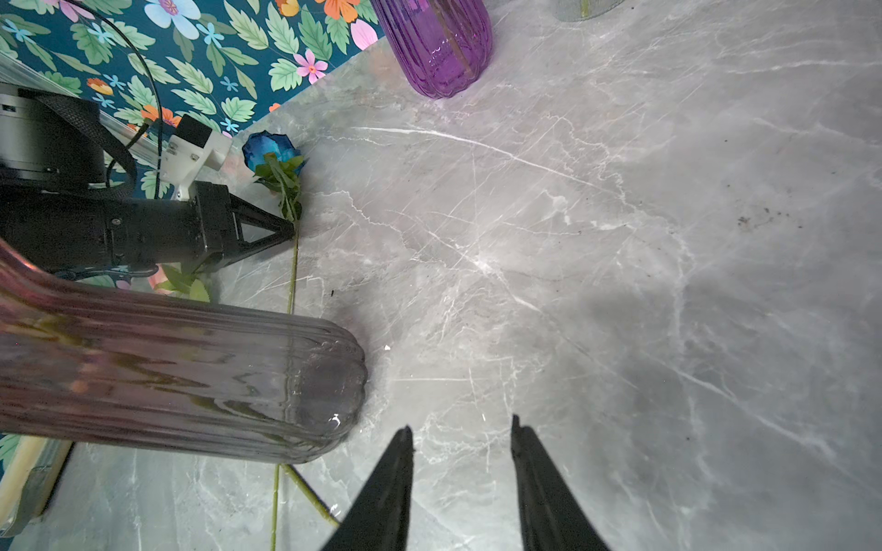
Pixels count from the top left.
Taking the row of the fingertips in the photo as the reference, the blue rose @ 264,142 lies above it.
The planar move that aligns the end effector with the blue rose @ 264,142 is 25 cm left and 4 cm up.
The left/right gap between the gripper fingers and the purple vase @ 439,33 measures 2 cm left.
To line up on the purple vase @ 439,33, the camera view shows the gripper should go up.
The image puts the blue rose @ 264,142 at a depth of 40 cm.
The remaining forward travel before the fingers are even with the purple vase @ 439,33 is 31 cm.
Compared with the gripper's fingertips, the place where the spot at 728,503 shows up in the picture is lower.
